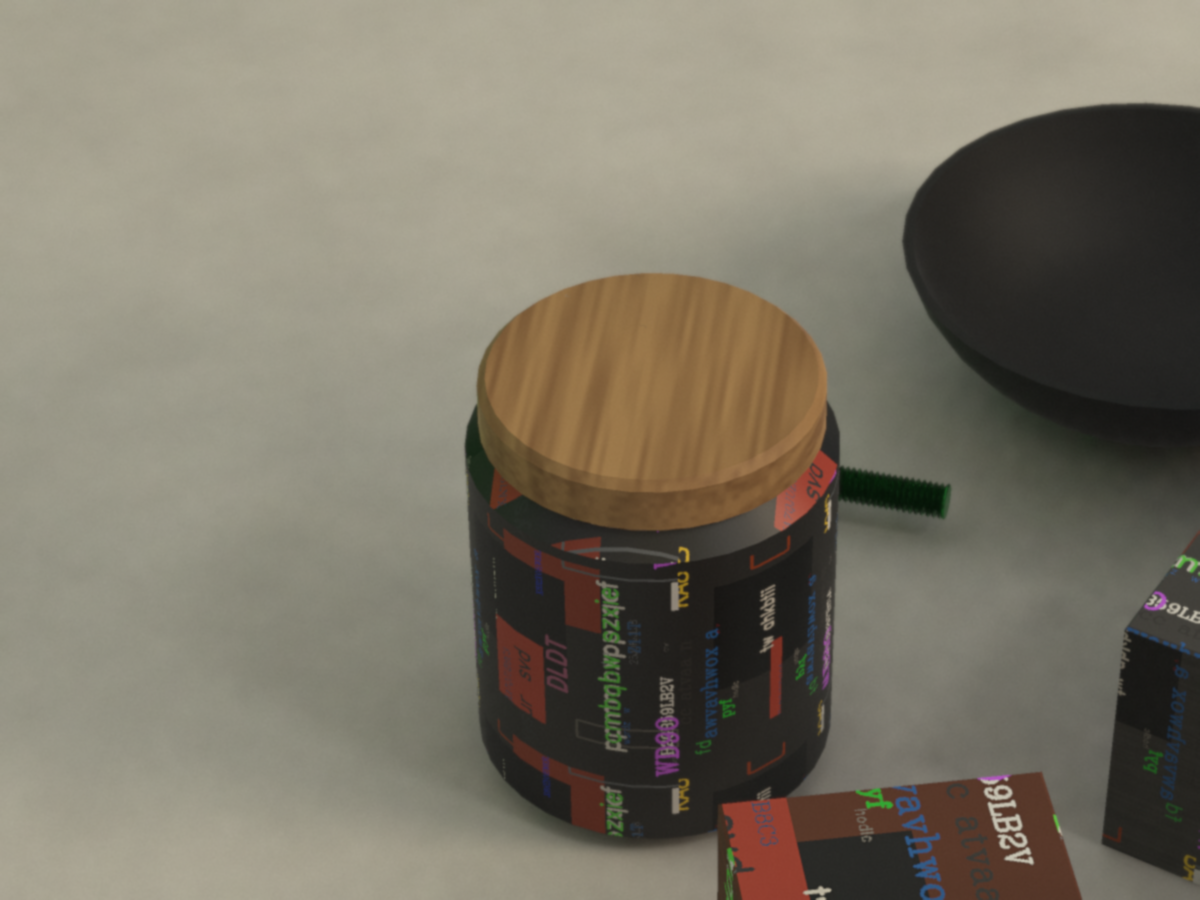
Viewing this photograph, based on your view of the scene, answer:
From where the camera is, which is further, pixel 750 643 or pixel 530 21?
pixel 530 21

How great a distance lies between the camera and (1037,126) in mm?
997

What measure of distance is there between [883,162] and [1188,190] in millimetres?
99

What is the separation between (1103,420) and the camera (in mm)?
907

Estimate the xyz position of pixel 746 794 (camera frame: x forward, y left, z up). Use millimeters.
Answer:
(825, -35, -83)

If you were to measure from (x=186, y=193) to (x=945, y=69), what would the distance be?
0.244 m

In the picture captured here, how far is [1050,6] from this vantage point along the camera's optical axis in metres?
1.120

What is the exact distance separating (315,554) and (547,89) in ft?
0.753

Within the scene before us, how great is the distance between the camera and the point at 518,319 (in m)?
0.808

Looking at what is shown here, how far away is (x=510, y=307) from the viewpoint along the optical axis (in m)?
1.000

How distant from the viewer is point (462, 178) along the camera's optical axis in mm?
1051

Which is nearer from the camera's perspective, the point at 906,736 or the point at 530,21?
the point at 906,736

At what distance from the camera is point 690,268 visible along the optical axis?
1013 millimetres

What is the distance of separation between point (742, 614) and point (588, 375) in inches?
2.57

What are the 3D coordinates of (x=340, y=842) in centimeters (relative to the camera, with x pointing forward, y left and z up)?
(83.5, 6.3, -9.5)

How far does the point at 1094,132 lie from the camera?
1.003 meters
